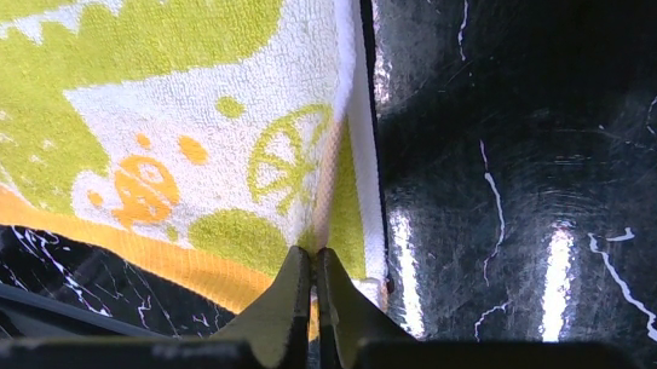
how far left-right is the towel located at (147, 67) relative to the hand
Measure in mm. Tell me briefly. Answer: Roughly 51 millimeters left for the towel.
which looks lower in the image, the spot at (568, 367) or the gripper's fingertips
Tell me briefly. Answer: The spot at (568, 367) is lower in the image.
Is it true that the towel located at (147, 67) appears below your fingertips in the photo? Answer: No.
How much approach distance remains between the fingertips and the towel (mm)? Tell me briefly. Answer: 42 millimeters along the approach axis.
